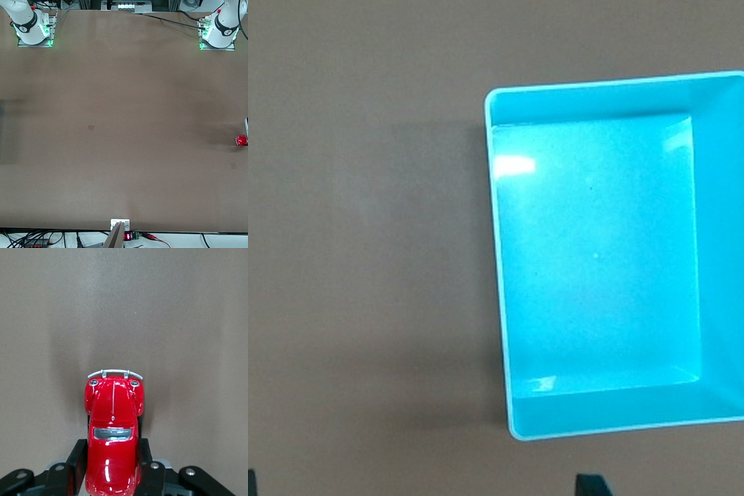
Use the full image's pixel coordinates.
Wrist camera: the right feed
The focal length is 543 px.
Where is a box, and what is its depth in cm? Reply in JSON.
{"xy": [726, 253], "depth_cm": 53.9}
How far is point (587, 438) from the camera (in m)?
0.608
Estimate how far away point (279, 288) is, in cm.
58.5
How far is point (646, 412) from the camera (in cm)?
54.0
